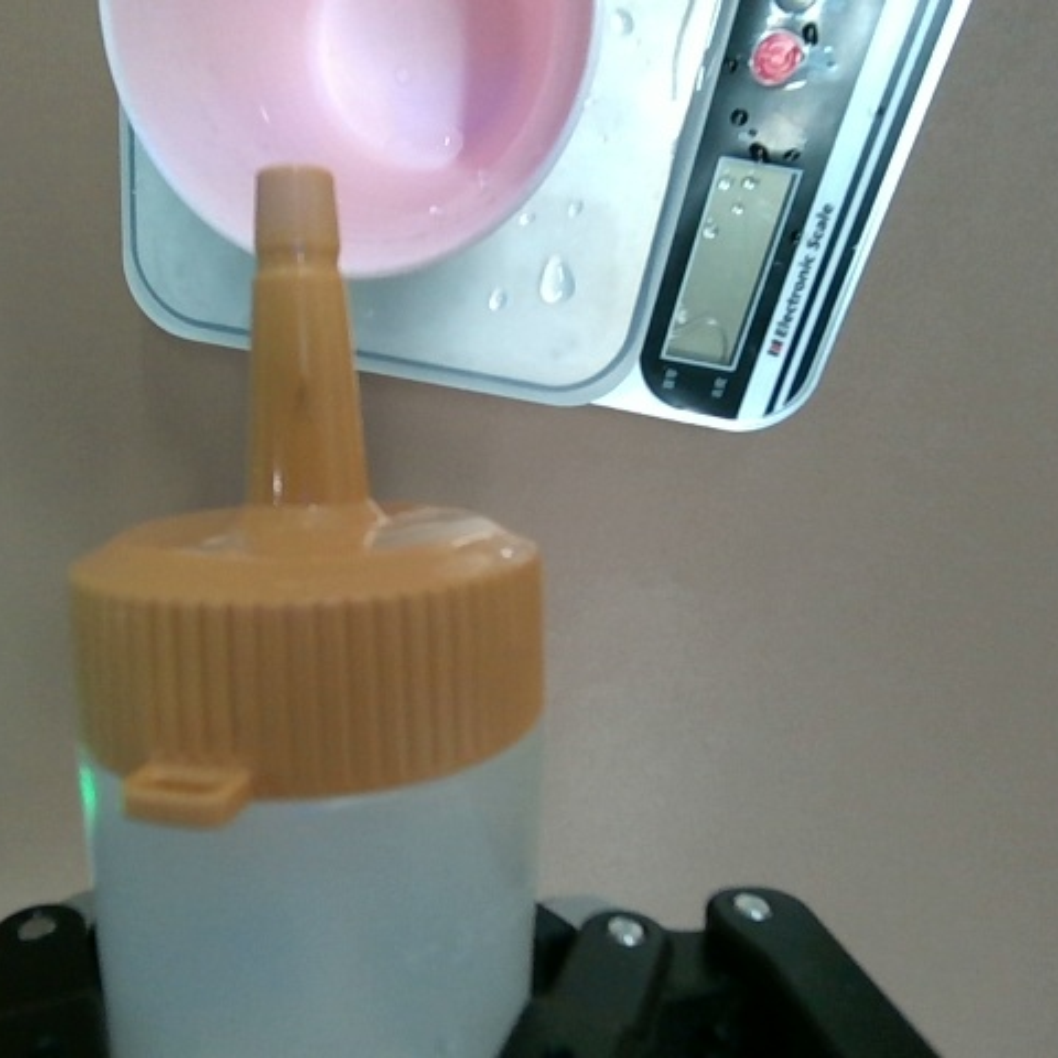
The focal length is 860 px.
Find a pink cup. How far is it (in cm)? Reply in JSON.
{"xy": [371, 91], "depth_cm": 20.2}
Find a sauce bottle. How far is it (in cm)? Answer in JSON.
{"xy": [314, 884], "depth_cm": 7.4}
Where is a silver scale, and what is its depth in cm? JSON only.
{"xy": [743, 245], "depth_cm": 22.6}
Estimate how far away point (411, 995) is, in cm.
8.2
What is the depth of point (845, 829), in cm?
34.6
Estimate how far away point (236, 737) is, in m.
0.07
